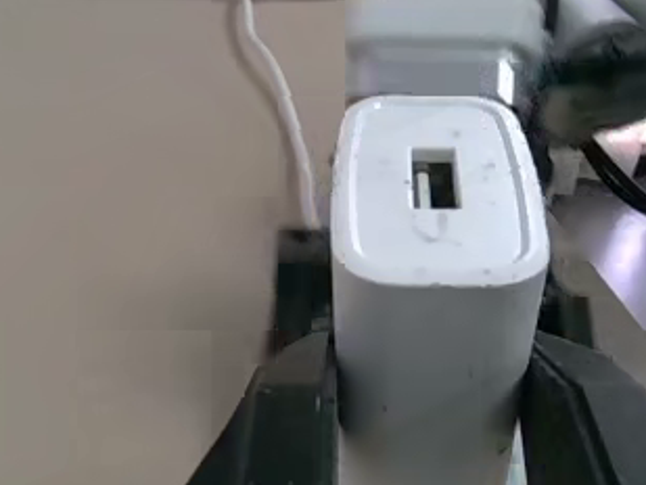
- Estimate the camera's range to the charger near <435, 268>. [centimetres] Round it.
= 8
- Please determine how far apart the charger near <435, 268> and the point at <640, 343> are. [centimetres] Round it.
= 21
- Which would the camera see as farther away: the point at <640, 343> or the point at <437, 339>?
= point at <640, 343>
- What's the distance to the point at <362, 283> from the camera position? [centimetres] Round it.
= 8
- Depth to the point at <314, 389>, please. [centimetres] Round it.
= 8
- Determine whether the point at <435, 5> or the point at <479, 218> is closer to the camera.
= point at <479, 218>
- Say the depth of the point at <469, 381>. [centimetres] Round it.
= 9
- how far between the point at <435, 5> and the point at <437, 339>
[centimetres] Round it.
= 11
